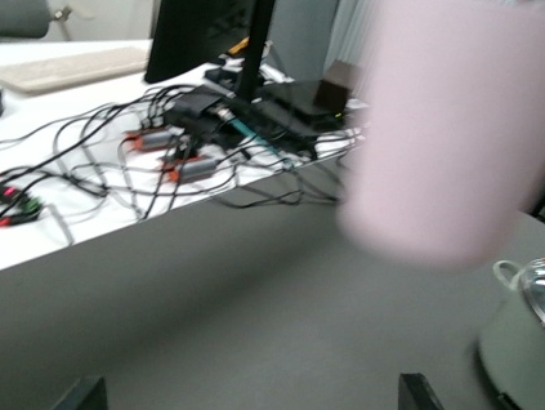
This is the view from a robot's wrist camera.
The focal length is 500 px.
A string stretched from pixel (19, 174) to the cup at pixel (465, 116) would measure 29 in.
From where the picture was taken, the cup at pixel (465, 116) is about 8 in away.
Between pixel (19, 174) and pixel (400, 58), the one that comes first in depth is pixel (400, 58).
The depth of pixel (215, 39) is 39 in.
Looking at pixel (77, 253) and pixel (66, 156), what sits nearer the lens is pixel (77, 253).
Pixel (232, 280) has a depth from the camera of 28 in.
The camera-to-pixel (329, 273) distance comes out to 31 in.
